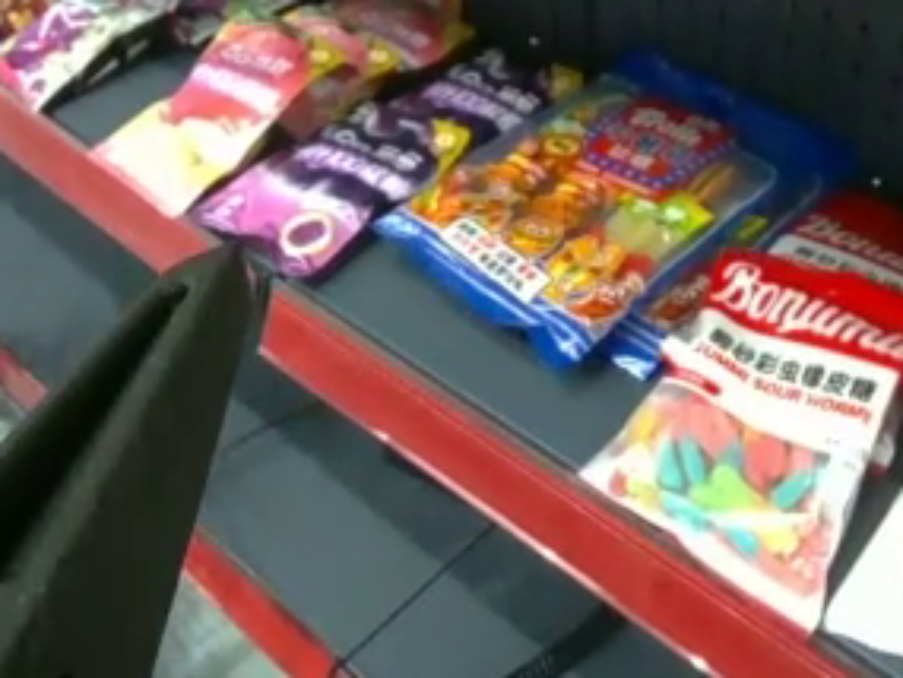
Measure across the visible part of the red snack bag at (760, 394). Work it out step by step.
Real span ≈ 11.3 cm
Opposite edges: (672, 338), (867, 462)
Span in the image = √((867 - 672)² + (462 - 338)²) = 231 px
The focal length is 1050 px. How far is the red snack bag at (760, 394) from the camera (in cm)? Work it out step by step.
Distance = focal length · real span / span in the image = 1050 · 11.3 / 231 = 51.4 cm
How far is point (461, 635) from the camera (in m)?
0.90
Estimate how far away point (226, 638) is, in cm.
102.1
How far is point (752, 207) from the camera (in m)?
0.61
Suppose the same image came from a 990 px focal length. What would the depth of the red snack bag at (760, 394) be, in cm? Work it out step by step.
Distance = focal length · real span / span in the image = 990 · 11.3 / 231 = 48.4 cm
